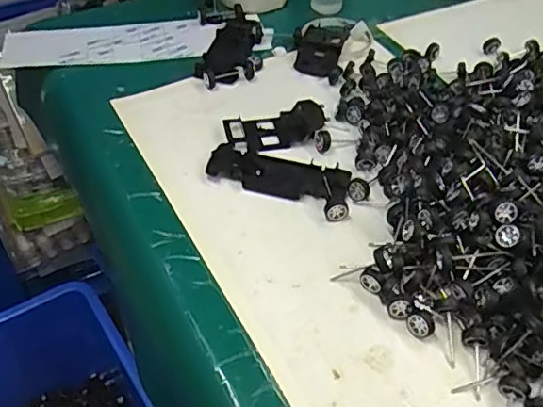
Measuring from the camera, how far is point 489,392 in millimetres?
389

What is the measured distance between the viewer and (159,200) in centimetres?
49.8

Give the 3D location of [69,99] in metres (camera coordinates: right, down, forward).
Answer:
(-0.211, -0.108, 0.612)

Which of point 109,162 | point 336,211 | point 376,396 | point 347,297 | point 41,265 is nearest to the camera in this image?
point 376,396

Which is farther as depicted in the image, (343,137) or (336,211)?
(343,137)

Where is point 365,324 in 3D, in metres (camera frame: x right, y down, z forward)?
(0.068, 0.088, 0.425)

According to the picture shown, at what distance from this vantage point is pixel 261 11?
71.6cm

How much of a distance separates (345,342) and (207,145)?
223mm

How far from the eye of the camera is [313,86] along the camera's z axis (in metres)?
0.618

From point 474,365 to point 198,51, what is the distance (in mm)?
441

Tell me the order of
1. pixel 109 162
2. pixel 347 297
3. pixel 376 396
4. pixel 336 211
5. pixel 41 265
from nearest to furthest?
pixel 376 396 → pixel 347 297 → pixel 336 211 → pixel 109 162 → pixel 41 265

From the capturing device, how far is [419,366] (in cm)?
40.3

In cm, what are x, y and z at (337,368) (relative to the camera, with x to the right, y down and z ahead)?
(4.4, 11.2, 39.8)

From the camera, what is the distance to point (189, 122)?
56.8 centimetres

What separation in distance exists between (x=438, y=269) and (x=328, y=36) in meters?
0.345

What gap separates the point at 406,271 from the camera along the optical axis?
434 millimetres

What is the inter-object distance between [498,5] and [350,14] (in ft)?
0.599

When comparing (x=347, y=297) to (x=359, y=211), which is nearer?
(x=347, y=297)

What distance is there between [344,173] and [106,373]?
82.1 centimetres

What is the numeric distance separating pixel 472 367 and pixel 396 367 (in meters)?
0.052

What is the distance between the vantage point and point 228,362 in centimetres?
40.0

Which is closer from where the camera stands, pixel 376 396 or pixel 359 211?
pixel 376 396

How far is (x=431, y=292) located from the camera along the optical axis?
430 mm
